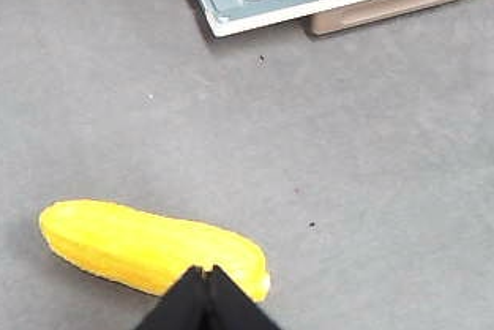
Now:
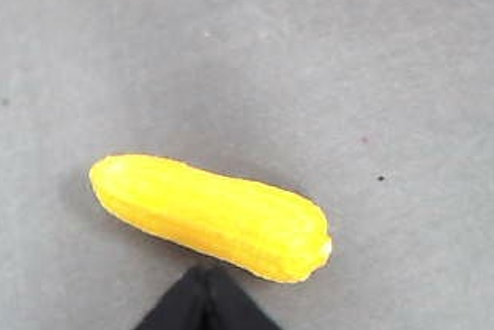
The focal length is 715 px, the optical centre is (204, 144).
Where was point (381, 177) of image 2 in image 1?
[312, 223]
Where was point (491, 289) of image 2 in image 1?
[414, 323]
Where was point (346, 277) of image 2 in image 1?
[283, 314]
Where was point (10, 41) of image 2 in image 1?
out of view
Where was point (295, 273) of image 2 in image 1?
hidden
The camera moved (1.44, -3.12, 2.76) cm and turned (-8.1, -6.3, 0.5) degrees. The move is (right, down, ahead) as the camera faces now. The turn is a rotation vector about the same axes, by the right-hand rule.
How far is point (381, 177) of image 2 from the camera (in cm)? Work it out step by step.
Match in image 1: (312, 223)
Lens distortion: small
Corrected for the turn = (312, 223) rotated by (8.1, 6.3, -0.5) degrees = (394, 121)
Shift in y = 121 - 177 = -56 px
Pixels from centre = 121 - 144 = -23 px
Depth = (focal length × move down - pixels from centre × move ahead) / shift = (715 × (-3.12) - (-23) × 2.76) / (-56) = (-2230.8 - (-63.48)) / (-56) = -2167.32 / (-56) = 38.7 cm
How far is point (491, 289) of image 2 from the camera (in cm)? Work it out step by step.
Match in image 1: (414, 323)
Lens distortion: small
Corrected for the turn = (414, 323) rotated by (8.1, 6.3, -0.5) degrees = (497, 221)
Shift in y = 221 - 289 = -68 px
Pixels from centre = 221 - 144 = 77 px
Depth = (focal length × move down - pixels from centre × move ahead) / shift = (715 × (-3.12) - 77 × 2.76) / (-68) = (-2230.8 - 212.52) / (-68) = -2443.32 / (-68) = 35.9 cm
